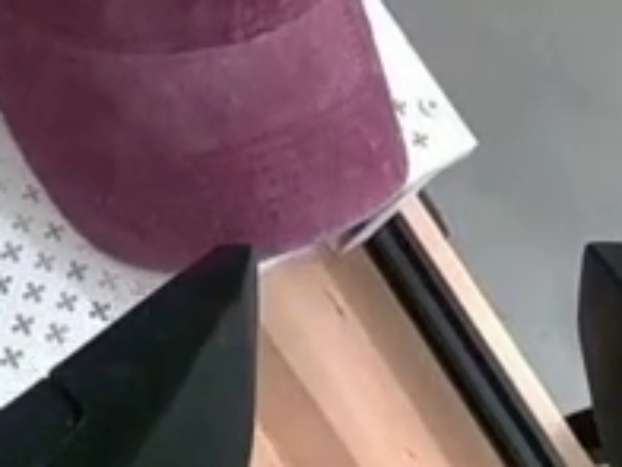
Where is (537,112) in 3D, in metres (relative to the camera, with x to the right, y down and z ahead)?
(0.370, -0.198, 1.647)

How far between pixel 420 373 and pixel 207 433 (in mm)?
455

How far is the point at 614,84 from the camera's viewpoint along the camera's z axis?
5.631 feet

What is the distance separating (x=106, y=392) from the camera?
0.073 meters

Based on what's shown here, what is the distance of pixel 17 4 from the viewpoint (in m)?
0.338

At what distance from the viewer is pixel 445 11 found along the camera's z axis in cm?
166.2

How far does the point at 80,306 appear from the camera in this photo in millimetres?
353

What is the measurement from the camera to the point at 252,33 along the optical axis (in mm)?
346

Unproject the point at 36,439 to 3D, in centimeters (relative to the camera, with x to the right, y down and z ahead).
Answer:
(-1.7, 1.3, 6.7)

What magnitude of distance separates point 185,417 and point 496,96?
1606 mm

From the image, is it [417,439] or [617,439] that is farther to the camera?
[417,439]

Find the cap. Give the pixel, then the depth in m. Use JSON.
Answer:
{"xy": [176, 11], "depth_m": 0.334}

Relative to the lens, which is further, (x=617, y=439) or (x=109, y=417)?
(x=617, y=439)

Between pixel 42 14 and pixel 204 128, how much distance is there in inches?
2.60

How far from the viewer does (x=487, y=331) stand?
0.535 metres

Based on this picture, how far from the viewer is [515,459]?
52.1 cm
